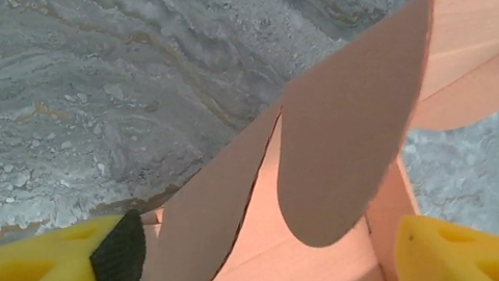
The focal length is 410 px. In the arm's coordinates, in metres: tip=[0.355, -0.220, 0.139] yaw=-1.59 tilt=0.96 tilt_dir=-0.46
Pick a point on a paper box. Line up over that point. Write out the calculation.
Paper box: at (274, 240)
Where the gripper would land: (129, 243)
Gap right in the image: about 0.081 m
Gap up in the image: about 0.003 m
Image right, in the arm's axes = (cos(yaw), sin(yaw)) = (cos(-1.59), sin(-1.59)) = (-0.019, -1.000)
Image up, in the arm's axes = (-sin(yaw), cos(yaw)) = (1.000, -0.019)
Move = gap right * image right + gap up * image up = 0.081 * (-0.019, -1.000) + 0.003 * (1.000, -0.019) = (0.001, -0.081) m
New position = tip + move = (0.355, -0.220) + (0.001, -0.081) = (0.356, -0.301) m
Distance to move = sqrt(0.001^2 + (-0.081)^2) = 0.081 m
Lined up before the move (within 0.02 m)? 0.081 >= 0.02, so no
